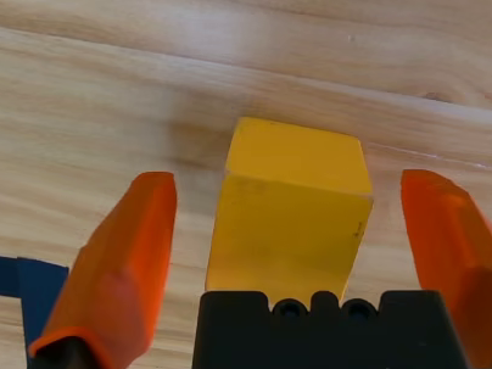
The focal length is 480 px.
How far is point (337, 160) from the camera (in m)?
0.13
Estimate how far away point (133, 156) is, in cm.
15.9
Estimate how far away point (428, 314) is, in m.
0.08
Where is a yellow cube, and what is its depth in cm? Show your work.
Position in the image: (296, 200)
Opposite edges: (220, 201), (363, 228)
Span in the image = sqrt((363 - 220)^2 + (228 - 201)^2) = 146 px
True span: about 3.6 cm
Depth = focal length * true span / span in the image = 480 * 3.6 / 146 = 11.8 cm
